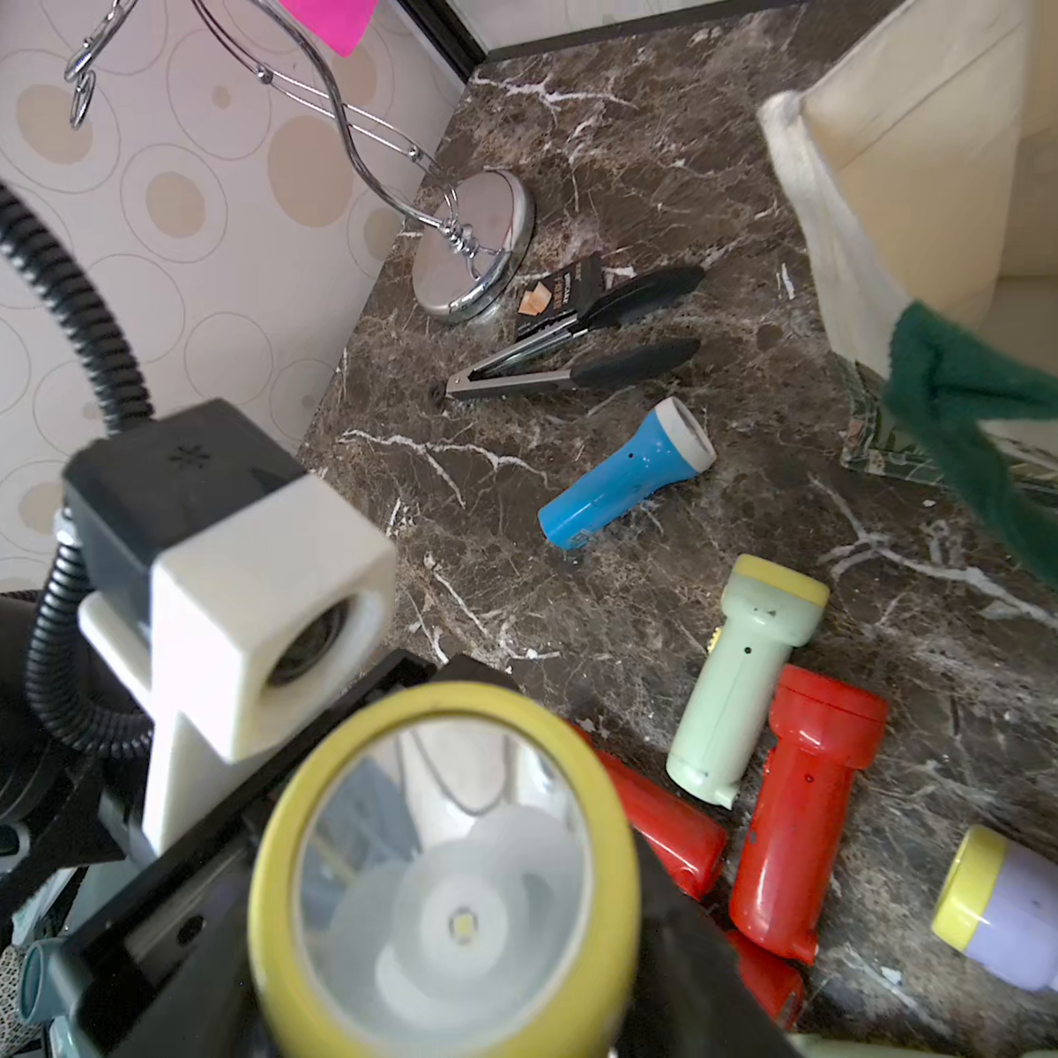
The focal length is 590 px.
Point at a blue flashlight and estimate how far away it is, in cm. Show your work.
Position in the image: (666, 453)
Edge pixels: (548, 537), (699, 424)
Apparent size = √((699 − 548)² + (537 − 424)²) = 189 px
Physical size ≈ 11.7 cm
Distance from the camera = focal length × physical size ÷ apparent size = 590 × 11.7 ÷ 189 = 36.5 cm
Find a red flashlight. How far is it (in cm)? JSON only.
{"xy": [825, 718], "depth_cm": 27.0}
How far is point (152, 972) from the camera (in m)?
0.065
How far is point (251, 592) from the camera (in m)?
0.081
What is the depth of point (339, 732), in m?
0.085
